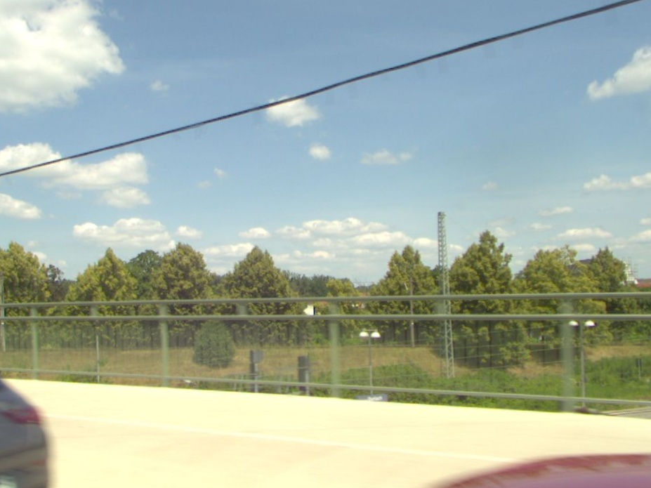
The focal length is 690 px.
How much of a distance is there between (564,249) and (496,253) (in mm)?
8583

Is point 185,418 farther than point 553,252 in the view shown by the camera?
No

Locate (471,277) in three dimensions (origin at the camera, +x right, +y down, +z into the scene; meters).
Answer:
(13.90, 3.30, 70.81)

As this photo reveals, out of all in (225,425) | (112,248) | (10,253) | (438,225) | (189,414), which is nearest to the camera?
(225,425)

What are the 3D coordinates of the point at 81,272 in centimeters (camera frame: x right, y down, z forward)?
(-2732, 294, 7432)

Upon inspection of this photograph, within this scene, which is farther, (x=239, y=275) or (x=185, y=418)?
(x=239, y=275)

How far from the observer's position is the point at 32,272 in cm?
7004

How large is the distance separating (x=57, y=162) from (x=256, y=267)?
6794cm

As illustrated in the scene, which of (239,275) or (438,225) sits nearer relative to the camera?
(438,225)

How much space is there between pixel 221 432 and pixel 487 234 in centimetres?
6891

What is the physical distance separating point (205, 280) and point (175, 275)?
3.38 metres

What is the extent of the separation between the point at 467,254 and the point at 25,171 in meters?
64.7

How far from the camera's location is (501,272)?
7097cm

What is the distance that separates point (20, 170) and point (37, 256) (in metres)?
68.3

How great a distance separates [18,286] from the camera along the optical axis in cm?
7159

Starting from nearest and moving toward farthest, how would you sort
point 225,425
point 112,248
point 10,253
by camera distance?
point 225,425 → point 10,253 → point 112,248

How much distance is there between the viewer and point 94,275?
73.3 m

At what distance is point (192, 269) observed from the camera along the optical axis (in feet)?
248

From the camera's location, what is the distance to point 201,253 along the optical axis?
77.7 metres

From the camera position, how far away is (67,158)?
36.4 feet

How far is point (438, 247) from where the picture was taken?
6542 centimetres

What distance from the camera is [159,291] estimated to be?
76652 millimetres

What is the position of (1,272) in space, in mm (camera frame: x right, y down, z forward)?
(-34046, 2572, 68233)
